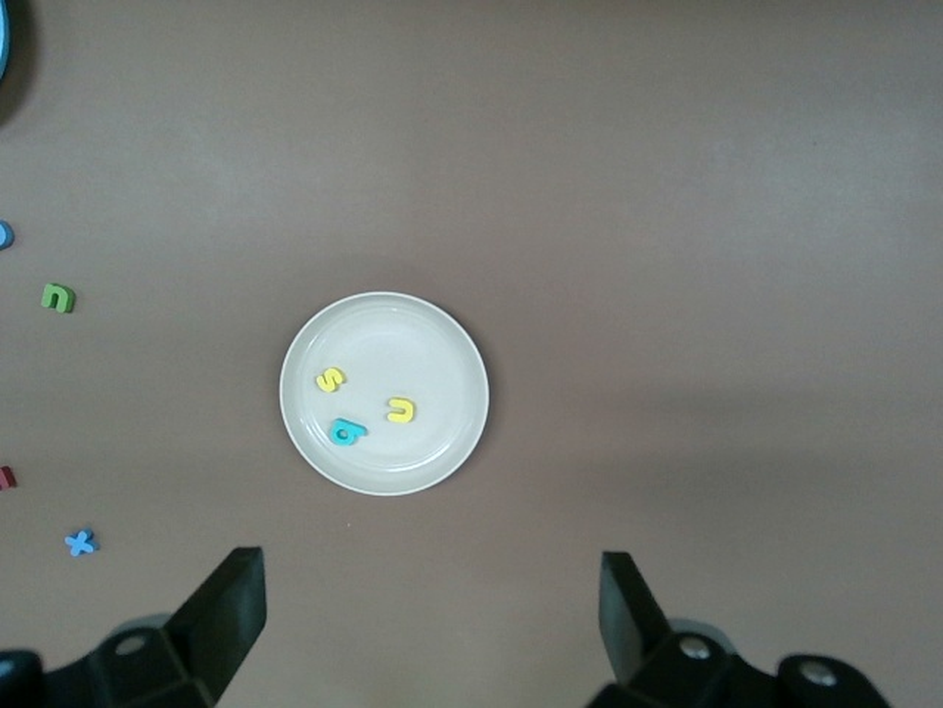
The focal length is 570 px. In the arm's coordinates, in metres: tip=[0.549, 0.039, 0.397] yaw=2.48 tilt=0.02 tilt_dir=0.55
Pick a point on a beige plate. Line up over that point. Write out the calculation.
Beige plate: pixel (428, 348)
Where the gripper would land: (463, 363)
Error right in the picture ≈ -0.033 m
Error up in the picture ≈ 0.013 m
Picture right, in the arm's axes = (cos(yaw), sin(yaw)) = (cos(2.48), sin(2.48)) = (-0.789, 0.614)
Picture up, in the arm's axes = (-sin(yaw), cos(yaw)) = (-0.614, -0.789)
Move = error right * picture right + error up * picture up = -0.033 * (-0.789, 0.614) + 0.013 * (-0.614, -0.789) = (0.018, -0.031) m
New position = tip + move = (0.549, 0.039) + (0.018, -0.031) = (0.567, 0.008) m
Distance to move = sqrt(0.018^2 + (-0.031)^2) = 0.036 m
Lined up before the move (within 0.02 m)? 0.036 >= 0.02, so no
